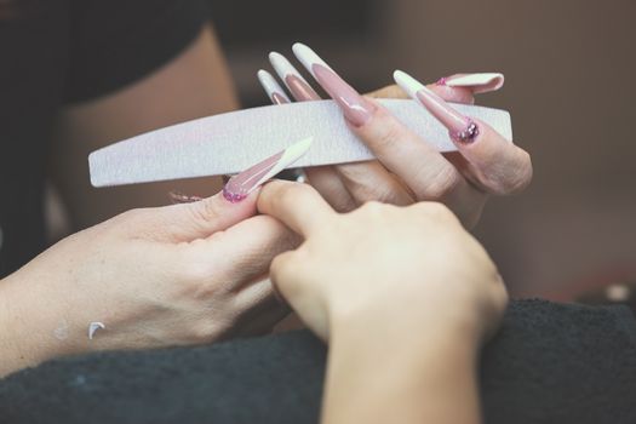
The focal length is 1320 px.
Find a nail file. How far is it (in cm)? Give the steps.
Position in the image: (263, 139)
Opposite edges: (89, 161), (506, 114)
Size in the image = sqrt((506 - 89)^2 + (161 - 114)^2) = 420 px
True size: about 17.2 cm
Depth = focal length * true size / size in the image = 1320 * 17.2 / 420 = 54.1 cm
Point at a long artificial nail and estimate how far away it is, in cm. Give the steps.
Position in the image: (263, 171)
Opposite edges: (224, 196), (311, 138)
Size in the image = sqrt((311 - 224)^2 + (196 - 138)^2) = 105 px
True size: about 4.2 cm
Depth = focal length * true size / size in the image = 1320 * 4.2 / 105 = 52.8 cm
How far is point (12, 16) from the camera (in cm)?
71.2
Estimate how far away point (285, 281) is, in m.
0.464
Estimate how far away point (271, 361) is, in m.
0.464
